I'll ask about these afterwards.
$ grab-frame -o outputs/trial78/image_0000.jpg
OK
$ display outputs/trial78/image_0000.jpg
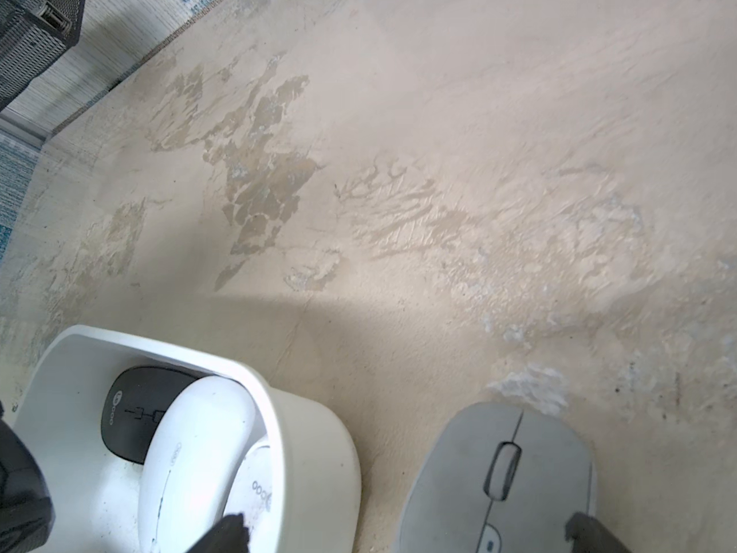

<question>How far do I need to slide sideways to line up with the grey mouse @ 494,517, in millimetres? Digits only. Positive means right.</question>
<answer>+28</answer>
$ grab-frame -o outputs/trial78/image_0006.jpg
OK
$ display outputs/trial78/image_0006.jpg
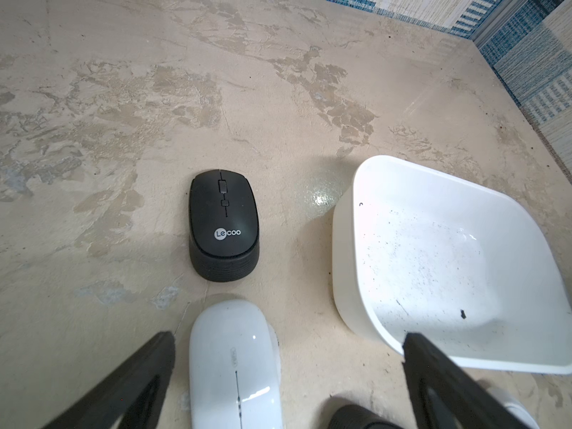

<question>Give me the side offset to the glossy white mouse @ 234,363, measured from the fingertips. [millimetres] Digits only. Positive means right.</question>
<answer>-38</answer>
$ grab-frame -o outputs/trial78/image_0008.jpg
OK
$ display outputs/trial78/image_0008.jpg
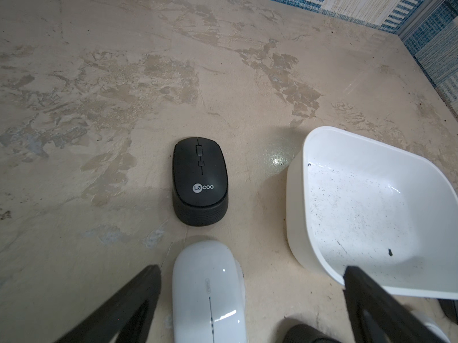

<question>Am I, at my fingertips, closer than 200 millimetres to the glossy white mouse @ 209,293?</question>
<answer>yes</answer>
